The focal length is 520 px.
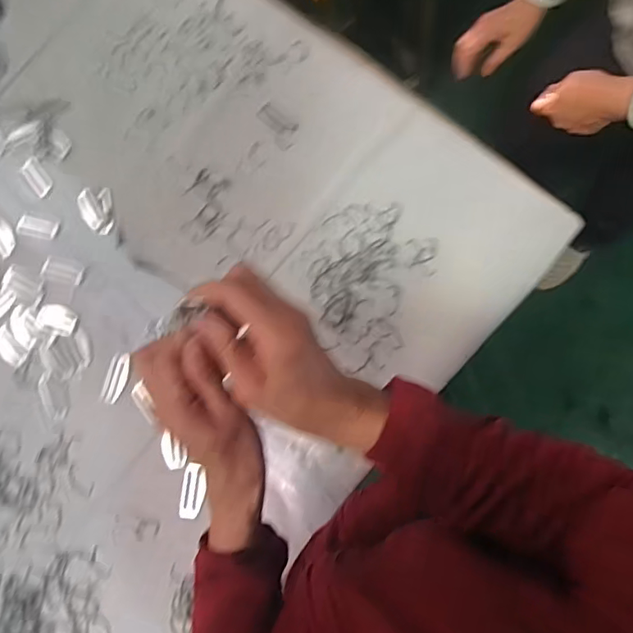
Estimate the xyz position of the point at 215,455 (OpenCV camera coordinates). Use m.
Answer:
(-0.065, 0.089, 0.332)

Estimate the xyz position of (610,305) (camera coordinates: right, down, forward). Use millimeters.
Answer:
(758, -29, 1332)

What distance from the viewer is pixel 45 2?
0.79 metres

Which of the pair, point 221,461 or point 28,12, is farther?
point 28,12

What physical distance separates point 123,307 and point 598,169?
1.17 metres

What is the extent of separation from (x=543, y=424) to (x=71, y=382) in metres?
1.11

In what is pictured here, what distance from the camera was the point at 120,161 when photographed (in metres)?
0.72

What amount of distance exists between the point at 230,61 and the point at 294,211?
249 mm

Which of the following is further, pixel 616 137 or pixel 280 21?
pixel 616 137

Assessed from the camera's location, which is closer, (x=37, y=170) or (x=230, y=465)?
(x=230, y=465)

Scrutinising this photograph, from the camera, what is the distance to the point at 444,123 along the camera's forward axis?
2.232 feet

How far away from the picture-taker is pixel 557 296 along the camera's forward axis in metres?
1.35

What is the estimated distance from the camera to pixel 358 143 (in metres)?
0.69

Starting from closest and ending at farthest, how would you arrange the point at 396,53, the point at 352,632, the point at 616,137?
the point at 352,632 < the point at 616,137 < the point at 396,53

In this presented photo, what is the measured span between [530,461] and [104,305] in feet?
1.86

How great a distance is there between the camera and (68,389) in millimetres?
673

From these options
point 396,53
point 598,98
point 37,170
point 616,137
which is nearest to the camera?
point 598,98

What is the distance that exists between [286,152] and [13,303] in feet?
1.40

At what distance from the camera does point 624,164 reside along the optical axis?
1.25 metres

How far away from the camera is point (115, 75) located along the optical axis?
75.1 centimetres

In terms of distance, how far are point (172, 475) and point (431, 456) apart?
430mm

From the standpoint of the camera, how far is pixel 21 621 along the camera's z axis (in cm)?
62.2

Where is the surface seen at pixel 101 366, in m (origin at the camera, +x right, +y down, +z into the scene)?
(-0.284, 0.065, 0.682)
